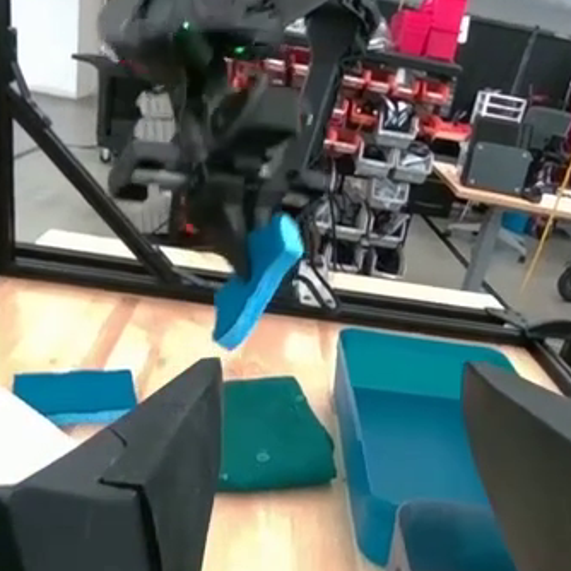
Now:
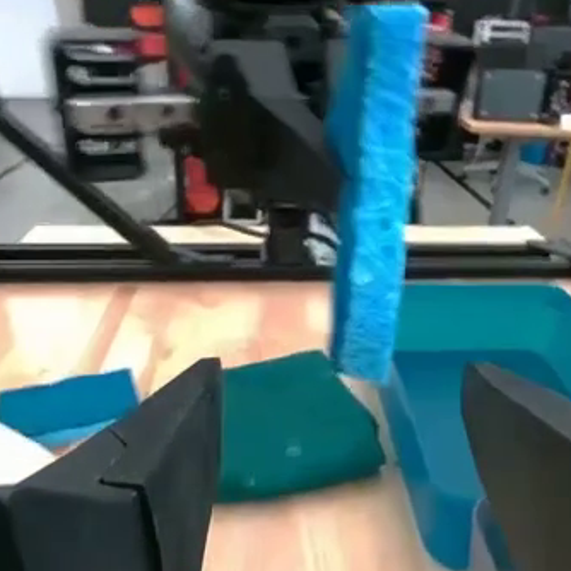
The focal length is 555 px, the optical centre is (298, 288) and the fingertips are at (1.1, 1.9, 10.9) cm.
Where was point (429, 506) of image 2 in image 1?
[365, 516]
